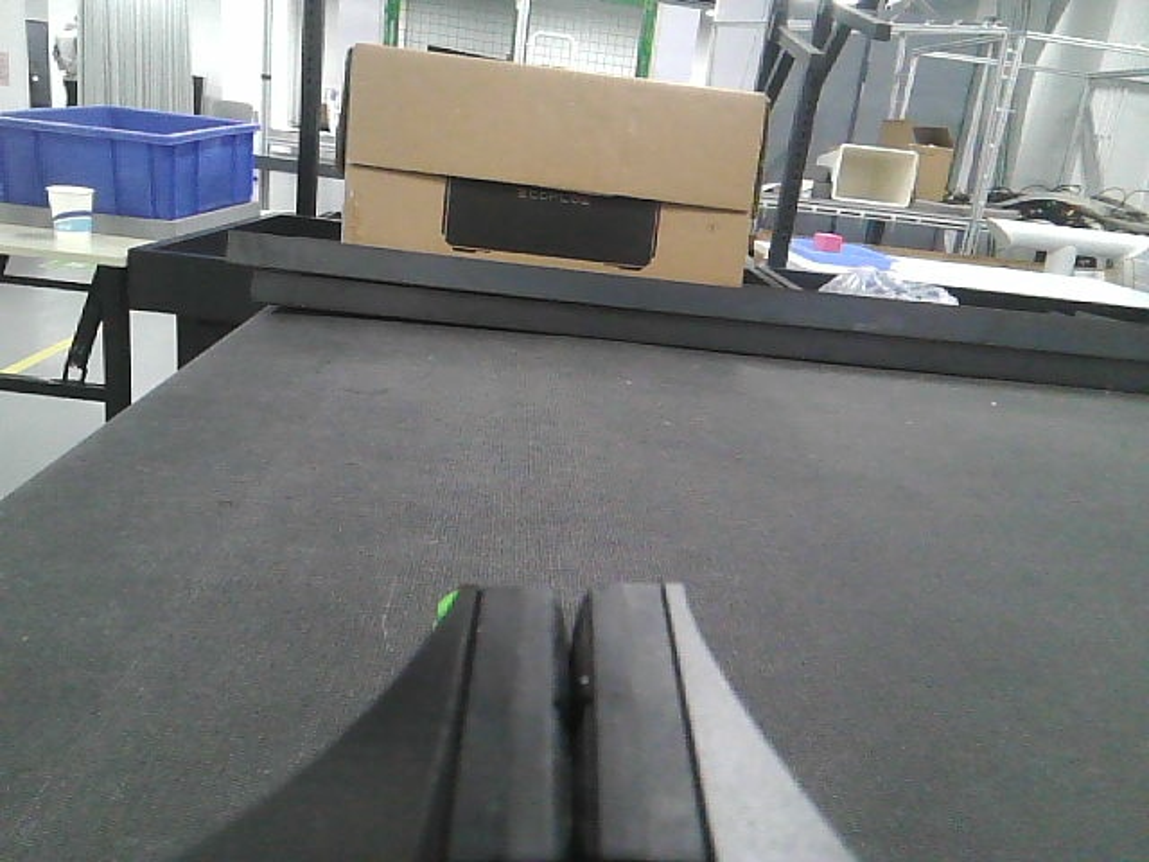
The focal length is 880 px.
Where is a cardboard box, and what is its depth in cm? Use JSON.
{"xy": [550, 162], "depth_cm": 94.2}
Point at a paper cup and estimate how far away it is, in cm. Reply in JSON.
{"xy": [72, 207], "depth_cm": 131.5}
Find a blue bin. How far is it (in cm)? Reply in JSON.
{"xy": [124, 158], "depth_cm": 136.9}
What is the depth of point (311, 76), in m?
1.79
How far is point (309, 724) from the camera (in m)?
0.34
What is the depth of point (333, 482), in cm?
54.8
